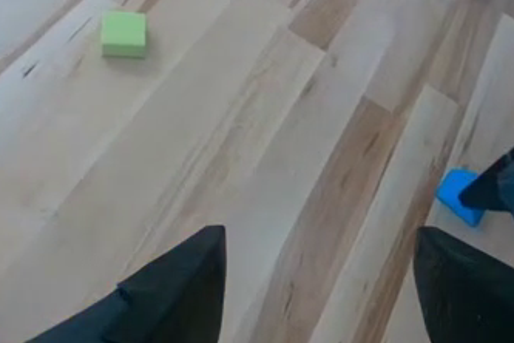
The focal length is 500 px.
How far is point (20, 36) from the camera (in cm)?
35.4
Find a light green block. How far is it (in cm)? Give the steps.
Position in the image: (122, 23)
Edge pixels: (101, 34), (145, 34)
Apparent size = 145 - 101 = 44 px
Real size ≈ 3.1 cm
Distance from the camera = focal length · real size / apparent size = 500 · 3.1 / 44 = 35.2 cm
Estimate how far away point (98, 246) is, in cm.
31.1
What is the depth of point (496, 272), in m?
0.08
